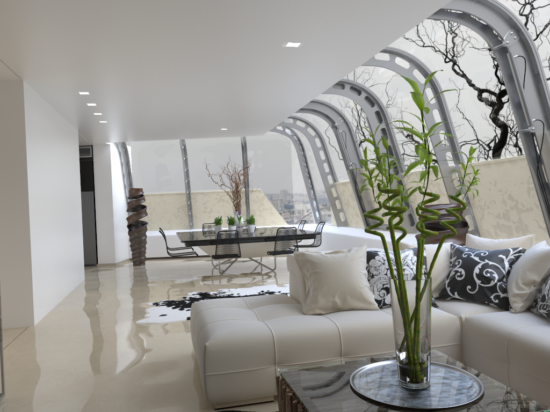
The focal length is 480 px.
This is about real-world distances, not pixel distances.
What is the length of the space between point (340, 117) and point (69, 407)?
23.6ft

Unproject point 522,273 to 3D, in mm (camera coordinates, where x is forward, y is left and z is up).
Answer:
(3382, -1760, -479)

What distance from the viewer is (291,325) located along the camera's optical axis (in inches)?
129

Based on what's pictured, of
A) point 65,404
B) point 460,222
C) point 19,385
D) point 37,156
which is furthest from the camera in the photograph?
point 37,156

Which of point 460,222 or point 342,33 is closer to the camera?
point 342,33

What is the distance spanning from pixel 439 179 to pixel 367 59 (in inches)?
92.7

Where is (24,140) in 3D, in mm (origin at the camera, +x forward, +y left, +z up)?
(5606, 2943, 774)

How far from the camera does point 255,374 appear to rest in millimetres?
3068

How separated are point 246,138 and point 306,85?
19.1 ft

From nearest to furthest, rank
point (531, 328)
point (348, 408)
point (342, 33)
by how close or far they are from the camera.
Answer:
point (348, 408) < point (531, 328) < point (342, 33)

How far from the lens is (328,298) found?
3.61 metres

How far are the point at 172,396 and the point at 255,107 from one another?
5.29 meters

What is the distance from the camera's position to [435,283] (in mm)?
3906

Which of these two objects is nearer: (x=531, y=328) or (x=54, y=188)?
(x=531, y=328)

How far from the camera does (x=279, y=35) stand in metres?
4.47

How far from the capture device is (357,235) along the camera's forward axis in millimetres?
9150

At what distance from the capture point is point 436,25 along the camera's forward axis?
5268mm

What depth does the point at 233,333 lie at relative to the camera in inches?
123

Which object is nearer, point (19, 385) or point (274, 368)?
point (274, 368)

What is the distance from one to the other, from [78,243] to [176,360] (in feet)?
17.9

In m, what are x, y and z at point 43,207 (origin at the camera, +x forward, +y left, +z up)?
(6.32, 3.07, -0.02)

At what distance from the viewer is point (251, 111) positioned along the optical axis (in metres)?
8.06

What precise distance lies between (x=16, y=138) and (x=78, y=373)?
10.1ft
